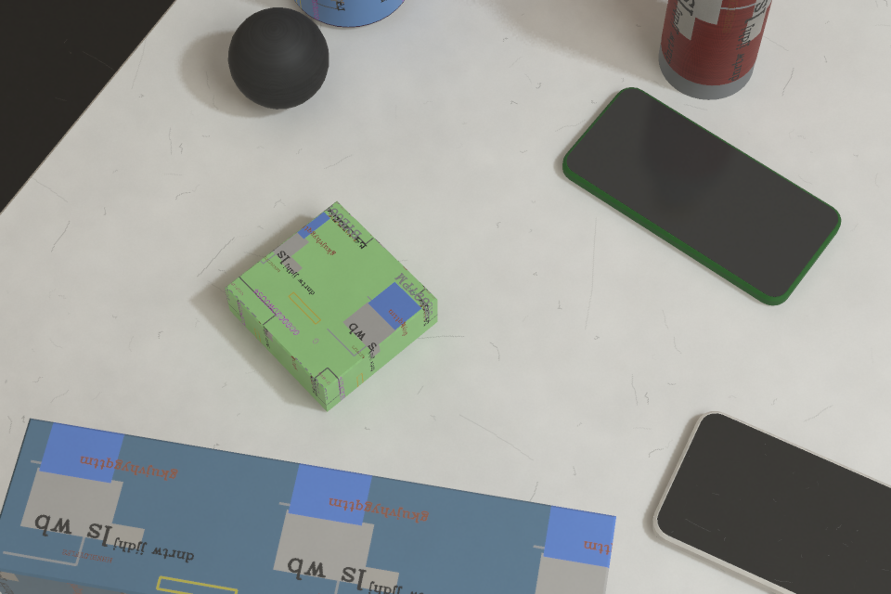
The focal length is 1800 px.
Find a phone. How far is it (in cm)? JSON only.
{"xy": [702, 195], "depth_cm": 99.3}
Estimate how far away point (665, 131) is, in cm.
101.2
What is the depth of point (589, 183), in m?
0.997
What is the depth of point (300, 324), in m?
0.935
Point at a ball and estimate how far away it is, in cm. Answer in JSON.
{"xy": [278, 58], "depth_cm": 98.2}
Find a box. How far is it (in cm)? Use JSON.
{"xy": [332, 305], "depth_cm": 94.0}
